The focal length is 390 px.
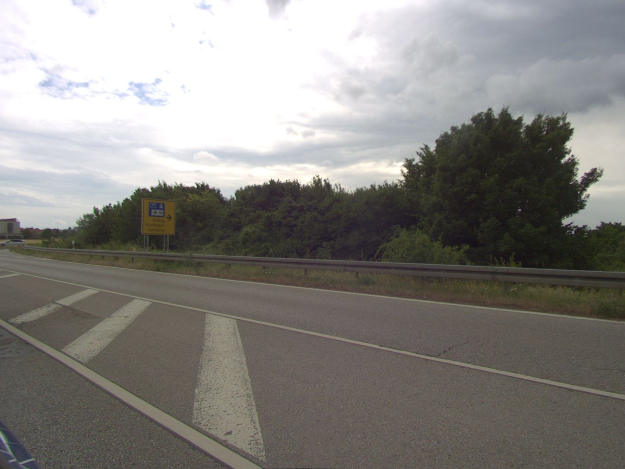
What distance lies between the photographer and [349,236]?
975 inches

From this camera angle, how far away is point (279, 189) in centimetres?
3578

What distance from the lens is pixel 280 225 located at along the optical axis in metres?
27.7

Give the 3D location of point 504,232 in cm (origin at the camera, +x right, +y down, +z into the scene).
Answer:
(885, -8, 1816)

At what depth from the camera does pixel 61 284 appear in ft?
42.4

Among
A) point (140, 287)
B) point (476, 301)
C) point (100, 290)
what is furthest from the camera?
point (140, 287)

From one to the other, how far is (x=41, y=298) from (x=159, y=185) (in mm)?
31131

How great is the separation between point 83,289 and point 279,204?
2117 cm

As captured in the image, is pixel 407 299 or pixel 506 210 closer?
pixel 407 299

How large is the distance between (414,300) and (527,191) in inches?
438

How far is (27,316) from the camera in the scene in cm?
744

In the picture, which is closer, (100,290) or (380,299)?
(380,299)

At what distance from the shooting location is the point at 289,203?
2887 cm

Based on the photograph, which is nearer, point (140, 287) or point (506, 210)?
point (140, 287)

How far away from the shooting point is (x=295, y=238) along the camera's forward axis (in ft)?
85.6

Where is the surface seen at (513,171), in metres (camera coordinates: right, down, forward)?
(9.24, -2.80, 18.12)

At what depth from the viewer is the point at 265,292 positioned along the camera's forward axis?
1037 cm

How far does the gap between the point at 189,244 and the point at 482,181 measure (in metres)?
24.5

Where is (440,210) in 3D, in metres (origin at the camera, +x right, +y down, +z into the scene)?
(6.85, -1.26, 21.03)

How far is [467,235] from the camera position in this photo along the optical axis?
772 inches

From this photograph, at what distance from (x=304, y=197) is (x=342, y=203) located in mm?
7070

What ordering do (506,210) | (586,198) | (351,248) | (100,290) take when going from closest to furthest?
(100,290) < (506,210) < (586,198) < (351,248)

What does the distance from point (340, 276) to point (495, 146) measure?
1218 centimetres
